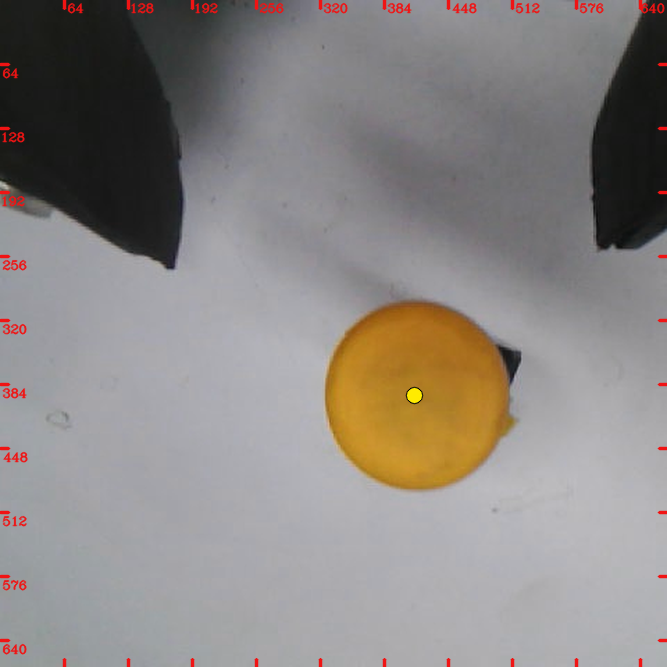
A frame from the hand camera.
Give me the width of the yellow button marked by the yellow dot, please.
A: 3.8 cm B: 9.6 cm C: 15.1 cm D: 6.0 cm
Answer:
A
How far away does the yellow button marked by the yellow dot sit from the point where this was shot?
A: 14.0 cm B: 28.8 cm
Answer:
A
